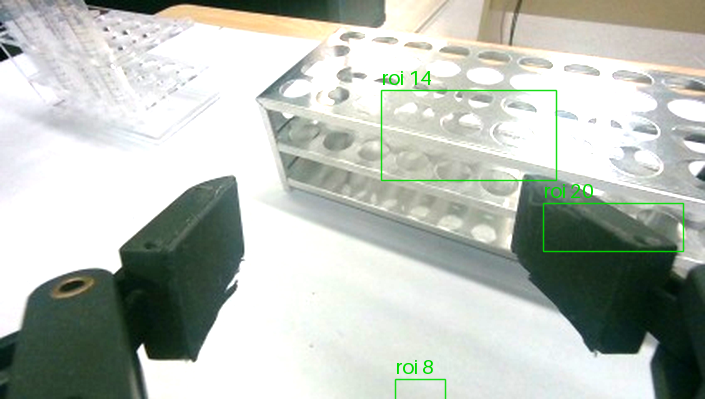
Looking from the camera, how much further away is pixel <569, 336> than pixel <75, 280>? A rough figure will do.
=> Roughly 11 cm
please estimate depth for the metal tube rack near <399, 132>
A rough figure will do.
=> Roughly 17 cm
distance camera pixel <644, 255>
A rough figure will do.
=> Roughly 6 cm
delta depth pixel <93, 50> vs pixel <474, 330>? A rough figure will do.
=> Roughly 9 cm
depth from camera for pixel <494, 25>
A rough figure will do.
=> Roughly 143 cm
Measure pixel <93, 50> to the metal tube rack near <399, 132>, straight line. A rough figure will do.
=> Roughly 25 cm
